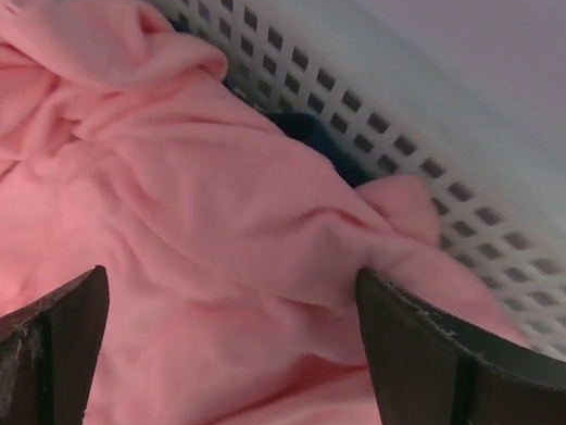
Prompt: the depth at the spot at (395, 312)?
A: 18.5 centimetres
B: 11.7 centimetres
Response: B

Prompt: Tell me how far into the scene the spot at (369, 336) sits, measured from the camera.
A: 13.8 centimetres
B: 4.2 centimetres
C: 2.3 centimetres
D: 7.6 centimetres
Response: A

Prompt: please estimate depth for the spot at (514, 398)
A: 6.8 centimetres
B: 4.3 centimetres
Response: A

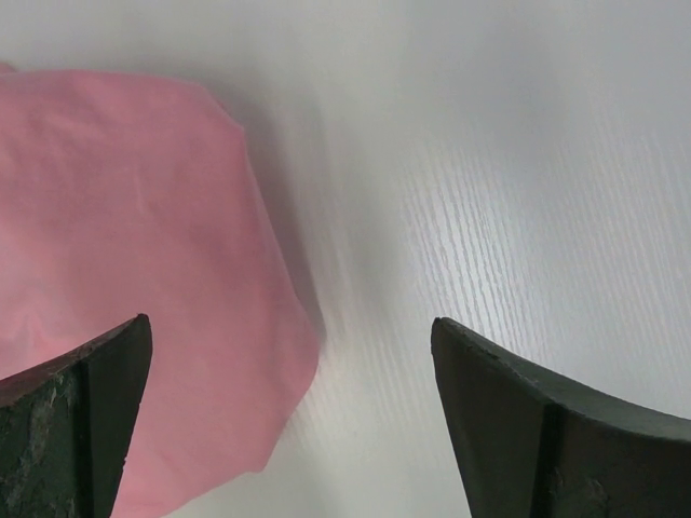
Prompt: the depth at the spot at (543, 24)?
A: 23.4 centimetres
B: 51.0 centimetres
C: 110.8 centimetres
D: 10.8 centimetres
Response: A

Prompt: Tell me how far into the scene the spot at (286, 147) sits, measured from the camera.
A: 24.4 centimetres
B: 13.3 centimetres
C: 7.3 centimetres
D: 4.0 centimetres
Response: A

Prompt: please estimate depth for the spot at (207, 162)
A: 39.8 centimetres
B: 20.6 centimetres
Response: B

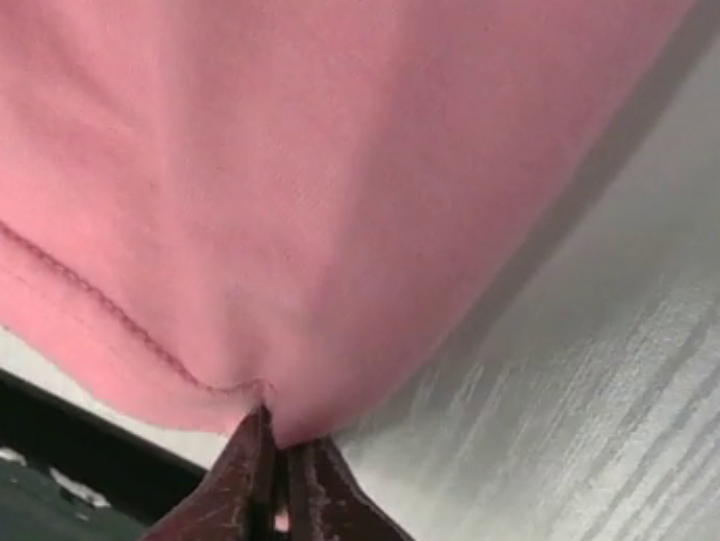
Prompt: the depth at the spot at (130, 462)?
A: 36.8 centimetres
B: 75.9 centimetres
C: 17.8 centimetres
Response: C

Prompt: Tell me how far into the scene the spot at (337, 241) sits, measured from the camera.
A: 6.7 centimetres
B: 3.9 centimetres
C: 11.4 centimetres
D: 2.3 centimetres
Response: C

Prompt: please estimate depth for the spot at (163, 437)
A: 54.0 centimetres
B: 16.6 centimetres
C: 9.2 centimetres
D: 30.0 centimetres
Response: B

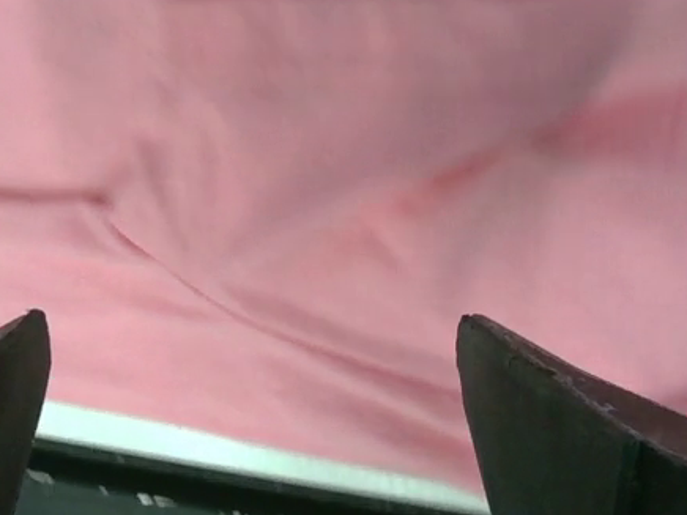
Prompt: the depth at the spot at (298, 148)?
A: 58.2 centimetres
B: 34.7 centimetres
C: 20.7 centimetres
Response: C

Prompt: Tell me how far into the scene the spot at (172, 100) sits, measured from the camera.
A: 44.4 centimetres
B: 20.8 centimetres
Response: B

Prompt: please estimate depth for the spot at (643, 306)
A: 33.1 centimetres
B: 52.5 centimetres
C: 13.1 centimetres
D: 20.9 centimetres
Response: D

